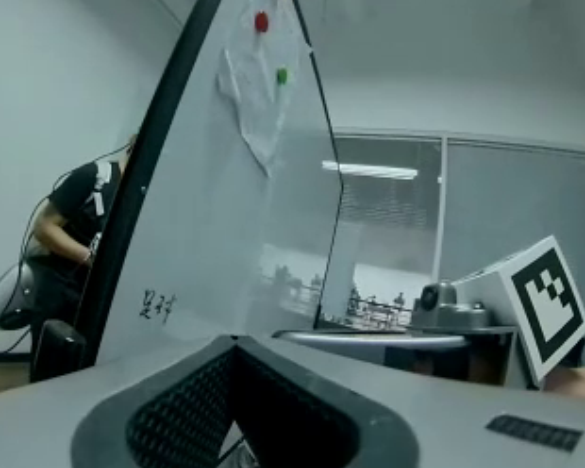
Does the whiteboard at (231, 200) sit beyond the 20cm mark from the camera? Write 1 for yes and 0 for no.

1

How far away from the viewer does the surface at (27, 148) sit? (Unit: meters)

1.310

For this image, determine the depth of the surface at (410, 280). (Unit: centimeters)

186.5

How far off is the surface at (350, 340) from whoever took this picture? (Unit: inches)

6.0

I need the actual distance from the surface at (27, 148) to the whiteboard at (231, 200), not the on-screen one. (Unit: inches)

77.6

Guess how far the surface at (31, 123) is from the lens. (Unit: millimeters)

1289

